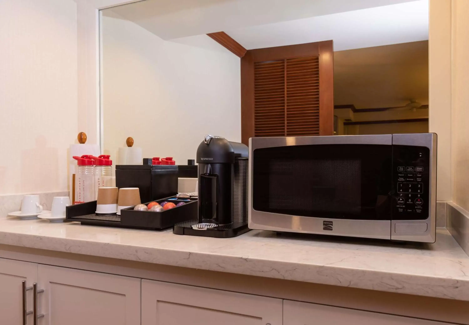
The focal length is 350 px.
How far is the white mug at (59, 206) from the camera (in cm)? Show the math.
Opposite edges: (60, 196), (60, 217)
Real size ≈ 7.4 cm
Size in the image = 217 - 196 = 21 px
Depth = focal length · real size / size in the image = 350 · 7.4 / 21 = 123.3 cm
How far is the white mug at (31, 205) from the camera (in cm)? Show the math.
Opposite edges: (20, 207), (42, 207)
Real size ≈ 8.3 cm
Size in the image = 42 - 20 = 22 px
Depth = focal length · real size / size in the image = 350 · 8.3 / 22 = 132.0 cm
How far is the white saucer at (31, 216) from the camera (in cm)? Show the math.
Opposite edges: (7, 214), (49, 212)
Real size ≈ 15.7 cm
Size in the image = √((49 - 7)² + (214 - 212)²) = 42 px
Depth = focal length · real size / size in the image = 350 · 15.7 / 42 = 130.8 cm
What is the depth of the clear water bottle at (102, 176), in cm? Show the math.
Opposite edges: (95, 156), (96, 198)
Real size ≈ 17.2 cm
Size in the image = √((96 - 95)² + (198 - 156)²) = 42 px
Depth = focal length · real size / size in the image = 350 · 17.2 / 42 = 143.3 cm
